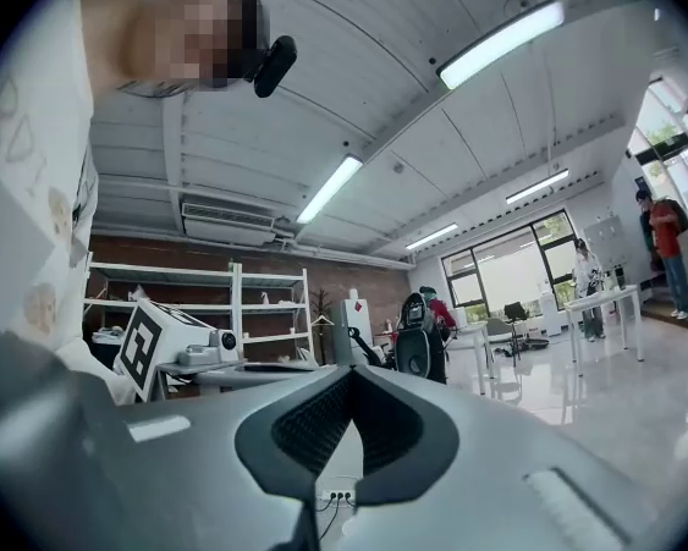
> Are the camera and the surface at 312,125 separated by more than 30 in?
Yes.
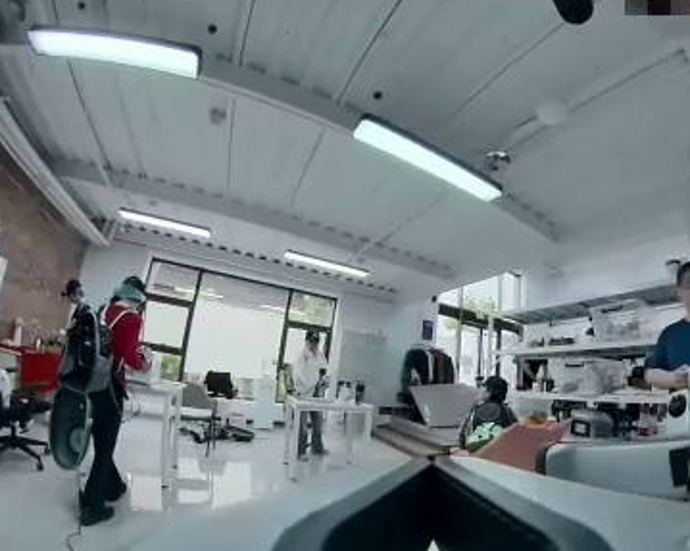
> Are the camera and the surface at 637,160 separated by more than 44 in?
Yes.
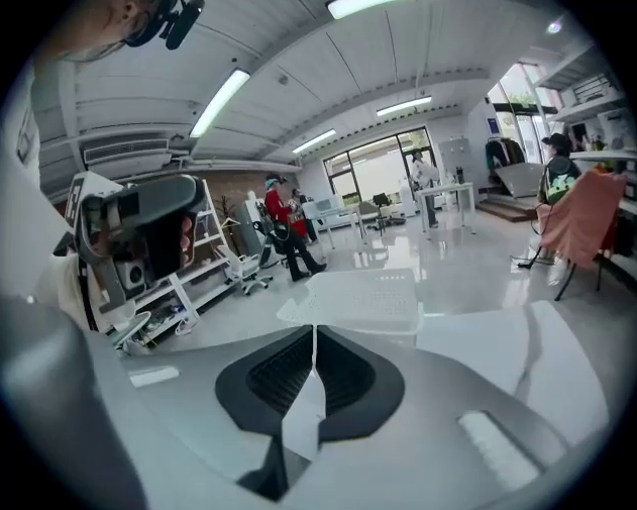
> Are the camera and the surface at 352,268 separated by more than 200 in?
No.
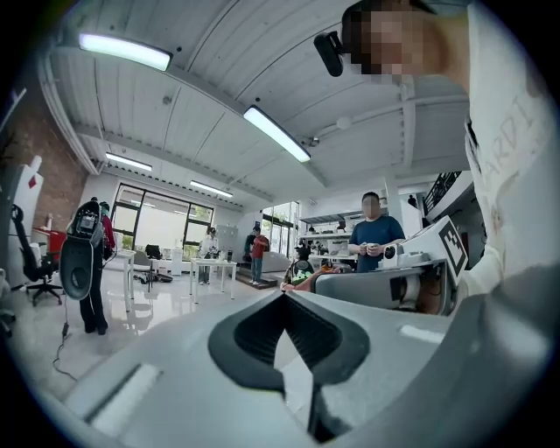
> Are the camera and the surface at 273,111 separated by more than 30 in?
Yes.
